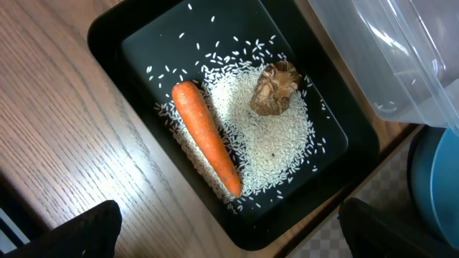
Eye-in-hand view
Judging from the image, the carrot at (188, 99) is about 5.2 inches long.
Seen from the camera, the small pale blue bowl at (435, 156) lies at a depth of 9.8 inches.
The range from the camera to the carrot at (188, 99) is 8.9 inches.
